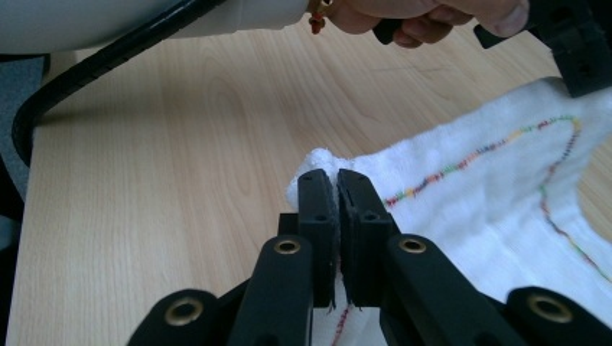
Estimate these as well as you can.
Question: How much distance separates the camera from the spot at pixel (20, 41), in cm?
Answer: 17.5 cm

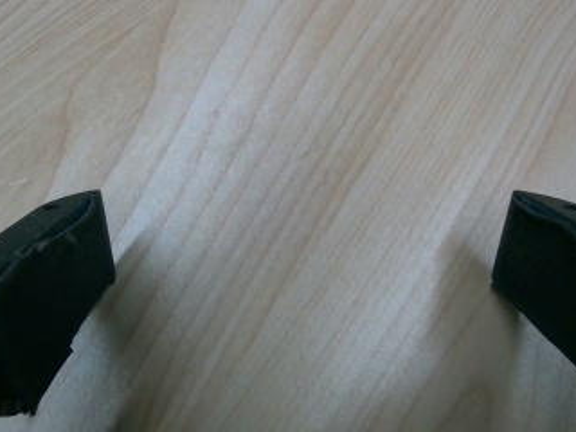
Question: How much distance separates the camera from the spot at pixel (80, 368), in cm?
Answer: 8.5 cm

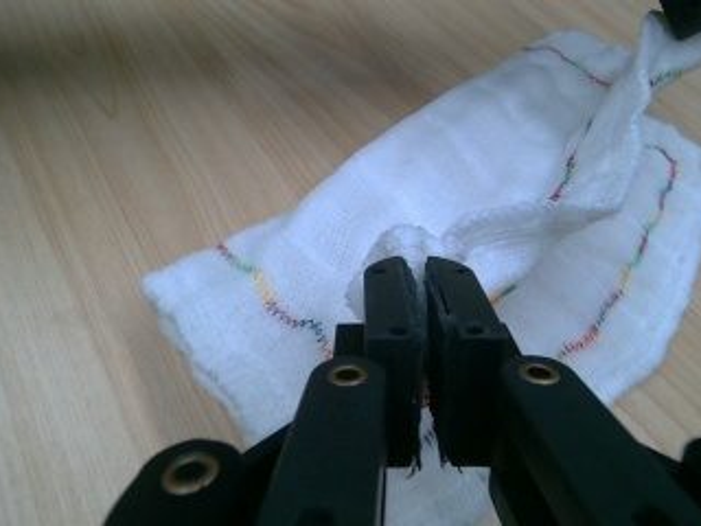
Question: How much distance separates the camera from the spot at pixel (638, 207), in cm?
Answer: 23.0 cm

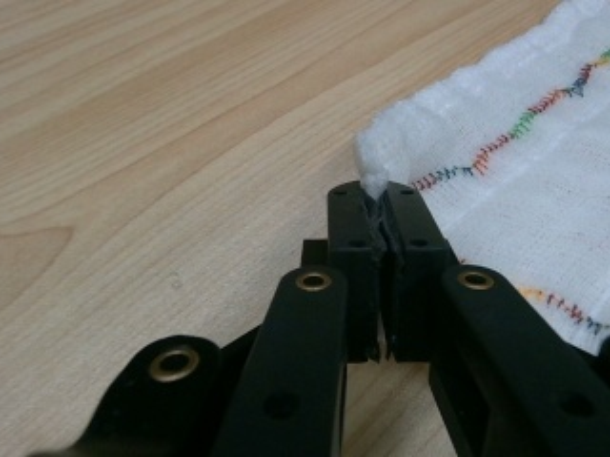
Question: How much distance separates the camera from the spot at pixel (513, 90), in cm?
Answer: 14.5 cm

